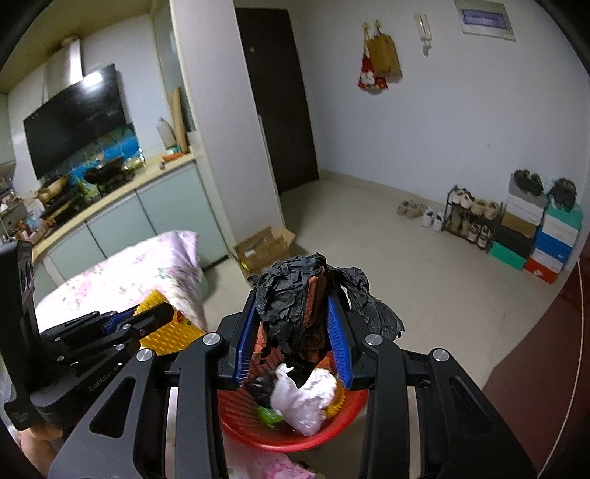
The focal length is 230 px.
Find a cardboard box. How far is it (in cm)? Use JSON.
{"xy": [267, 248], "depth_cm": 117.4}
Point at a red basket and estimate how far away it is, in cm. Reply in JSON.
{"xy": [238, 418], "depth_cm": 21.9}
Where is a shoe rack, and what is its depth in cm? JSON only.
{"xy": [451, 208], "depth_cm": 127.4}
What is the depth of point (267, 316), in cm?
9.9
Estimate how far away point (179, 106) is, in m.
0.955
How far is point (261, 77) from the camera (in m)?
1.671
